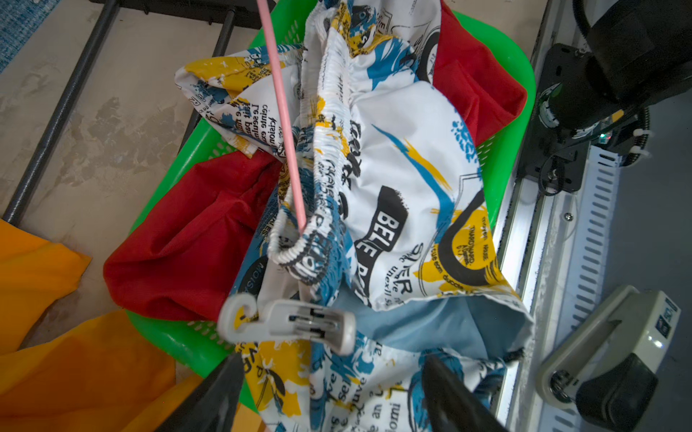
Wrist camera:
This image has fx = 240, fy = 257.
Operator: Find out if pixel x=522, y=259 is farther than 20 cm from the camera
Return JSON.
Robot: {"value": true}
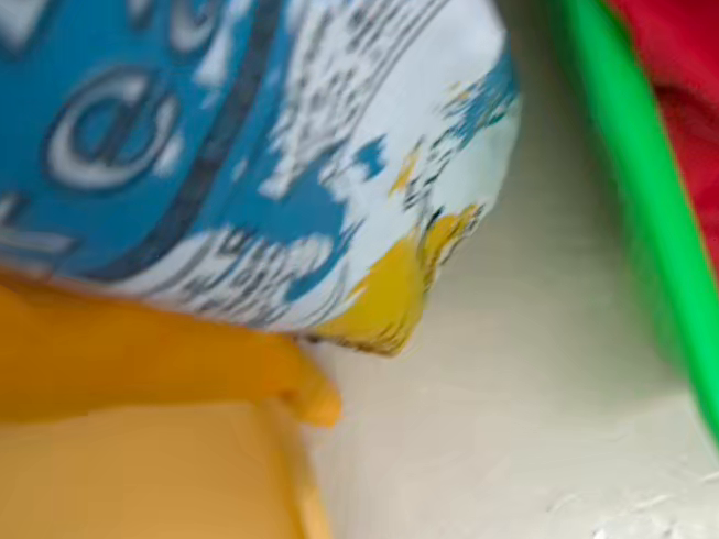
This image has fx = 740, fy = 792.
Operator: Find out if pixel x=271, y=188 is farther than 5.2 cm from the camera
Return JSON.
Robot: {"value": true}
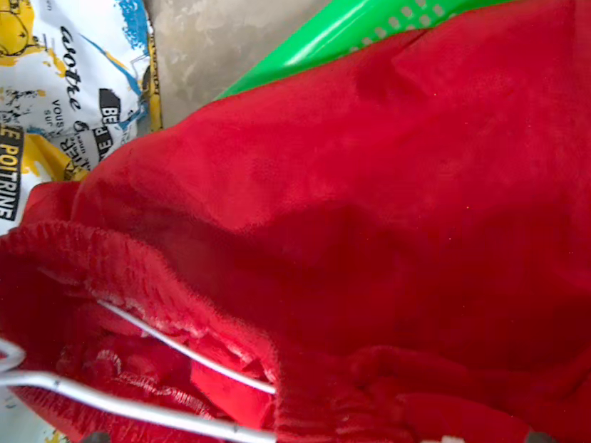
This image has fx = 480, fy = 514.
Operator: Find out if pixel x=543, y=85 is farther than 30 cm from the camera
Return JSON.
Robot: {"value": false}
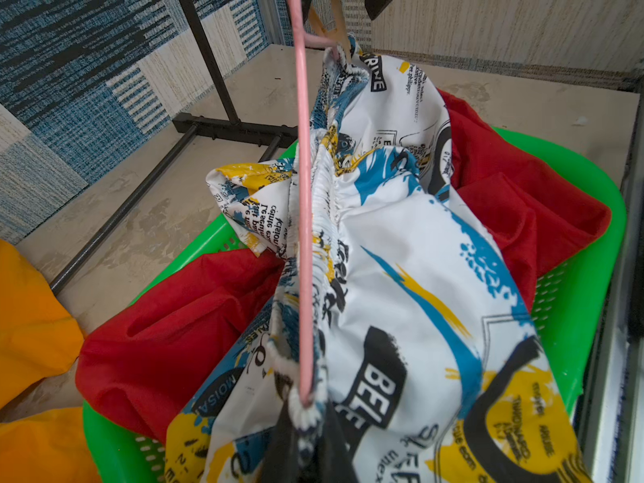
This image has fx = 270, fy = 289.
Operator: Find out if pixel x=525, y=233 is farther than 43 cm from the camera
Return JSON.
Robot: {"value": false}
